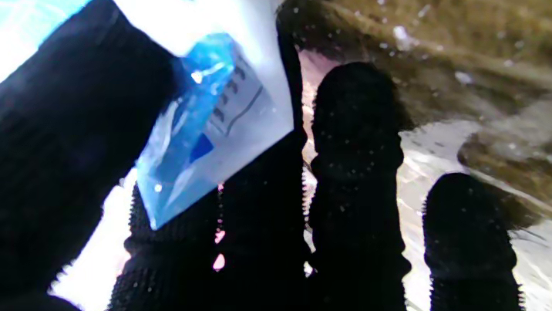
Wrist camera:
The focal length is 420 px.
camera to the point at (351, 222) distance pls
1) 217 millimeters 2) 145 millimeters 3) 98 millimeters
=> 3
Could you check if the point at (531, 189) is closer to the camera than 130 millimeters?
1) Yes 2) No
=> 1
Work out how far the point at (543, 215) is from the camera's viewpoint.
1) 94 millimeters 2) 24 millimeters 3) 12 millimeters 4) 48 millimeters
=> 1
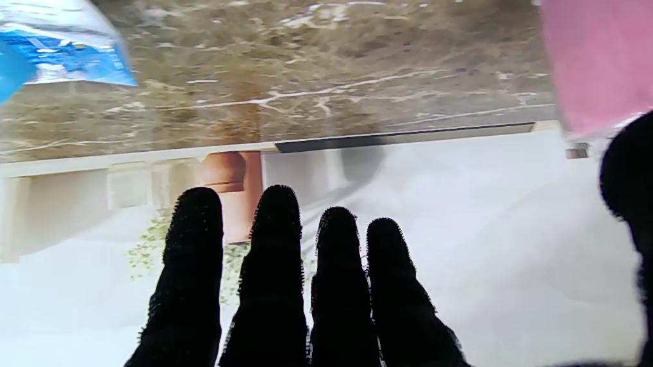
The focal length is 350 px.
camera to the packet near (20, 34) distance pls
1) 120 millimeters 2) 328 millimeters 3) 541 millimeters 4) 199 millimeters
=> 4
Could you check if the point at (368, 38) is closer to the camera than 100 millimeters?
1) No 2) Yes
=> 1
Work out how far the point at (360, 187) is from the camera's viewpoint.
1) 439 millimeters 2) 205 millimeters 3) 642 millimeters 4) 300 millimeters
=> 3
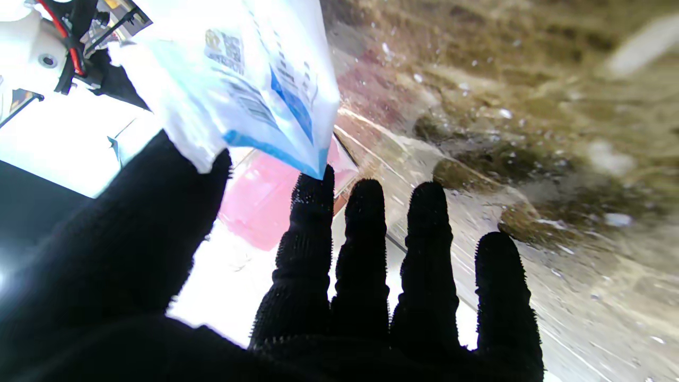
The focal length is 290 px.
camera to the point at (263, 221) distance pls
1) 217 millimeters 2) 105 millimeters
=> 1
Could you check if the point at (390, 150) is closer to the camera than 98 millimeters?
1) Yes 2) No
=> 2
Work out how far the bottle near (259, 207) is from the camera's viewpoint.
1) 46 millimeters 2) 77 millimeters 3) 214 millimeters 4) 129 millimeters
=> 3
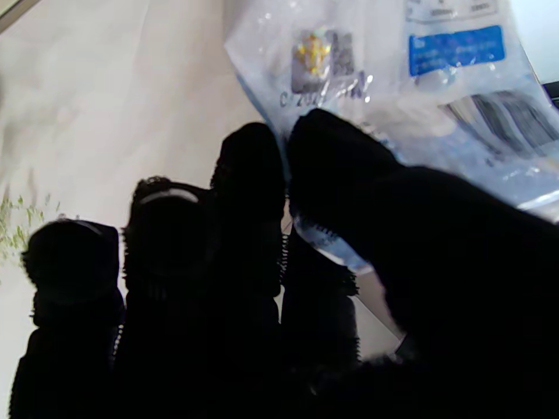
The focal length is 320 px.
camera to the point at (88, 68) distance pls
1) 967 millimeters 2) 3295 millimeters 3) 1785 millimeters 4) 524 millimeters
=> 4
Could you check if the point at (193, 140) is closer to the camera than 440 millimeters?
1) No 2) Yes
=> 1
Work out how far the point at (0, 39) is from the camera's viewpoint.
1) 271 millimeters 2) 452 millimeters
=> 2
